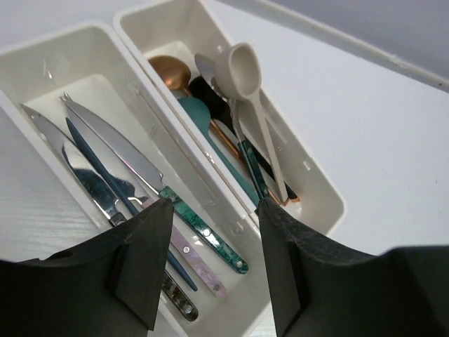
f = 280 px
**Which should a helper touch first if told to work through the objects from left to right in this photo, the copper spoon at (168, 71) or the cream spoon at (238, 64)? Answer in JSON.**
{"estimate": "the copper spoon"}

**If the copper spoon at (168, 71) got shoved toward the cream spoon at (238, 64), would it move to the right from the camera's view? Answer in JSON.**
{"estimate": "yes"}

